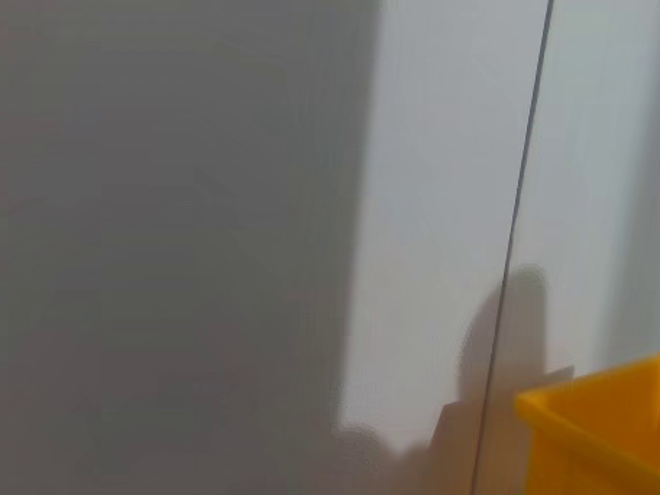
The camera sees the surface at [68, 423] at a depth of 28.9 centimetres.
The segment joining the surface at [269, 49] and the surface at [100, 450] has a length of 15.2 centimetres.
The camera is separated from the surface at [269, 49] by 31.1 centimetres.
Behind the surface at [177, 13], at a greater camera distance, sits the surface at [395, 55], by 8.0 centimetres.
